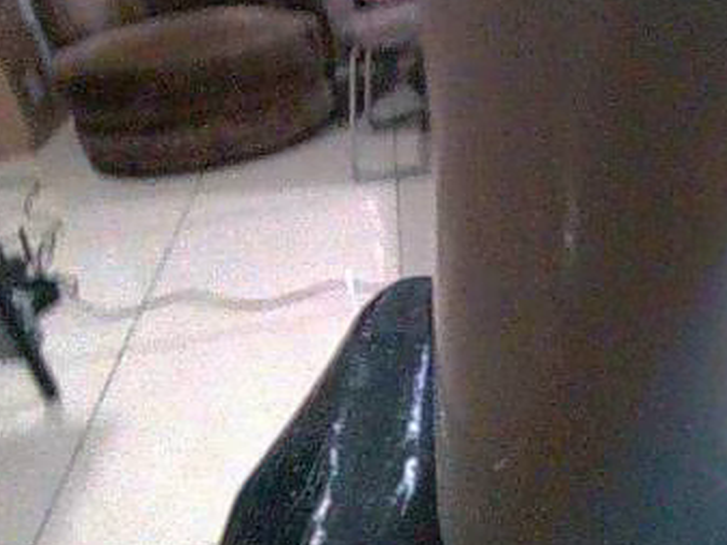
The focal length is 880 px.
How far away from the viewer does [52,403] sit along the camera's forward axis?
4.651ft

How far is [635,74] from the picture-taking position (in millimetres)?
47

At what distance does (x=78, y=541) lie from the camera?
1.16 m

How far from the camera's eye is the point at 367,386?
68mm

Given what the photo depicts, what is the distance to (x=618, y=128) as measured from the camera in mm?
49

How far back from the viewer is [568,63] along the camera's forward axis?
0.05 metres

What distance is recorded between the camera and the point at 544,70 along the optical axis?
1.94 inches

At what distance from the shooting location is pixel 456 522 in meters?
0.06
